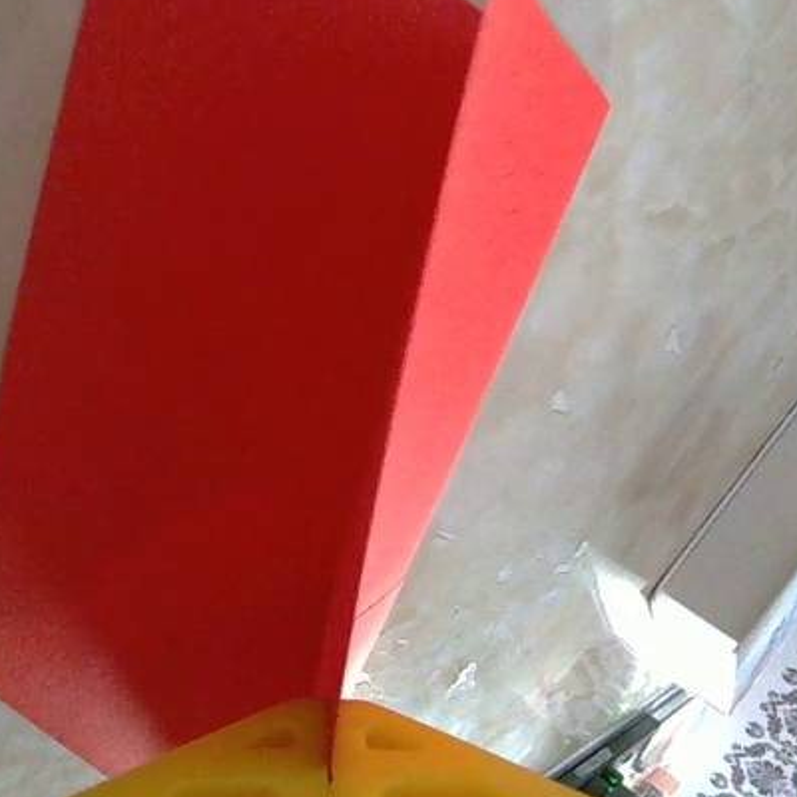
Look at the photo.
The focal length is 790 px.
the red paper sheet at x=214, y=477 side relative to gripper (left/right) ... left
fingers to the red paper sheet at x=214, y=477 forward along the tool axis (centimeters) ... 0.9
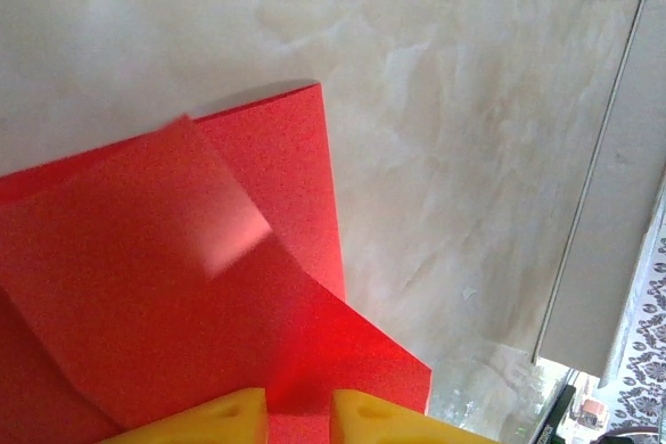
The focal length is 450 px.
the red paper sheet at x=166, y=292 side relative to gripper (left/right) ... left
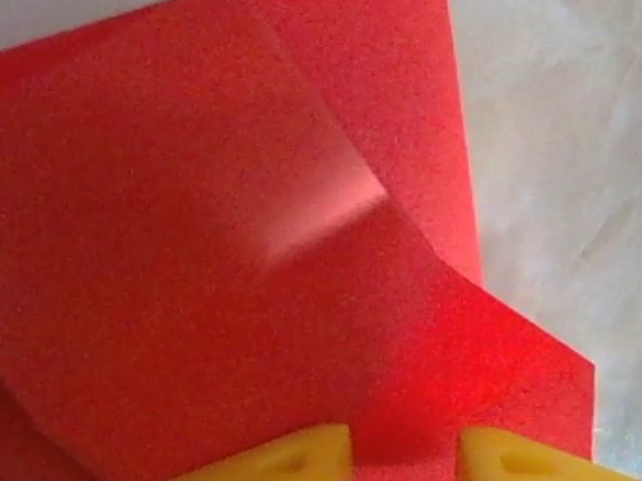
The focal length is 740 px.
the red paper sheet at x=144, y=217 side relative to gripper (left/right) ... left
